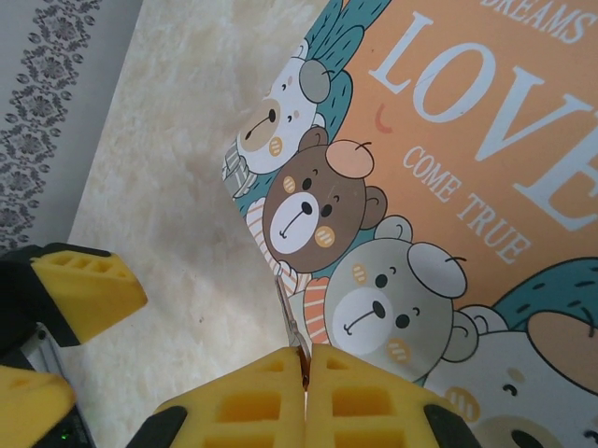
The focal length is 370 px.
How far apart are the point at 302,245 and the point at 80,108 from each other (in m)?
0.599

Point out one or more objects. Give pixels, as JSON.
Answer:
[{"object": "key", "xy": [291, 318]}]

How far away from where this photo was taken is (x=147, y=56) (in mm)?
480

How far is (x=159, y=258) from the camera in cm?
36.0

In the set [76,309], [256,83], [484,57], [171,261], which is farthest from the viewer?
[171,261]

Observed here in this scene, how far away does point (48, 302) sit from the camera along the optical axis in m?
0.209

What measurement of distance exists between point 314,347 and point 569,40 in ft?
0.326

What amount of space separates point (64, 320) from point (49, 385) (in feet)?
0.294

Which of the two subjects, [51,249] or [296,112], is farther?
[51,249]

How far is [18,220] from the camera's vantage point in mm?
573

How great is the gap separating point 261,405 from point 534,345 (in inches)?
2.54

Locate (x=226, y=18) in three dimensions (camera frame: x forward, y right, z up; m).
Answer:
(0.356, -0.071, 0.205)

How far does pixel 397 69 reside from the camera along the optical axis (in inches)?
4.90

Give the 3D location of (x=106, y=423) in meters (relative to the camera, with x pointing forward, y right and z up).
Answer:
(0.373, -0.198, -0.201)

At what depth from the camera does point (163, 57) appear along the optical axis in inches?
17.49

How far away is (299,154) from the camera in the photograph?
0.489ft

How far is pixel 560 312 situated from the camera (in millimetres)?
83

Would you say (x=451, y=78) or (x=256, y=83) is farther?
(x=256, y=83)
